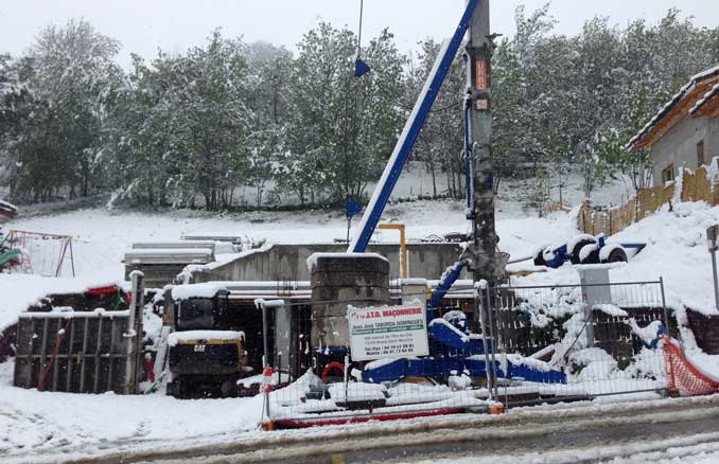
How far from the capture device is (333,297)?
33.1 feet

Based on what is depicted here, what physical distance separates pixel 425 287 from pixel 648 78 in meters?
35.5

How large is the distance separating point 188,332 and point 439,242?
11.6 m

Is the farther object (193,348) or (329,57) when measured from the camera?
(329,57)

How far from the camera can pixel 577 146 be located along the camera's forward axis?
43312 mm

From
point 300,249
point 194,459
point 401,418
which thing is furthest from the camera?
point 300,249

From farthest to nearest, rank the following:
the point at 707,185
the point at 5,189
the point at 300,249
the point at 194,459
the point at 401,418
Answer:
1. the point at 5,189
2. the point at 300,249
3. the point at 707,185
4. the point at 401,418
5. the point at 194,459

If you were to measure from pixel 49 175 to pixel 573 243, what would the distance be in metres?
39.5

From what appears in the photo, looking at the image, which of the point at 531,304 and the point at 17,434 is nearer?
the point at 17,434

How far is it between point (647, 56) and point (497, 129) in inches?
695

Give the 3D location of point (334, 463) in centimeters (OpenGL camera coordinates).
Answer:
(-25, -236, -601)

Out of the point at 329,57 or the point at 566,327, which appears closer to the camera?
the point at 566,327

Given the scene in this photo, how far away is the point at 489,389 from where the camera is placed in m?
8.59

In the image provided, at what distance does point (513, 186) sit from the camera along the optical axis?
143ft

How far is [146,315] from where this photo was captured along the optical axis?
1492 centimetres

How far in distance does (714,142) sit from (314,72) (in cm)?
2465

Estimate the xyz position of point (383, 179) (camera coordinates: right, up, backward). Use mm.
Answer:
(457, 1006, -11297)

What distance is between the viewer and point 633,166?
35.8 m

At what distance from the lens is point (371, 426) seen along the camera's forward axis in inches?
295

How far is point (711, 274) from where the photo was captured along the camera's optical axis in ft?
42.5

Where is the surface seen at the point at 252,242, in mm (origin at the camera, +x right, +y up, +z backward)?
(-4525, -428, -25016)

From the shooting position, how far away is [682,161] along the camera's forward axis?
74.4 feet

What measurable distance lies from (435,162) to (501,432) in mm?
41694
